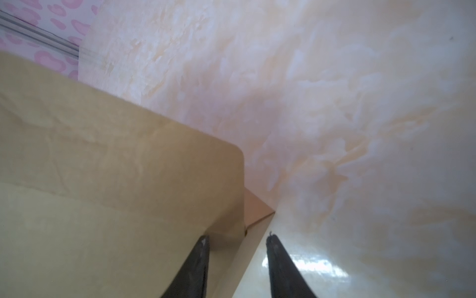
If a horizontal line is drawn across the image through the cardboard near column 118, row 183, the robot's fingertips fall below it.
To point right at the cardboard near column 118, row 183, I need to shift 5.8 centimeters to the left and 3.8 centimeters up.
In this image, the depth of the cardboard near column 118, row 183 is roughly 8.1 centimeters.
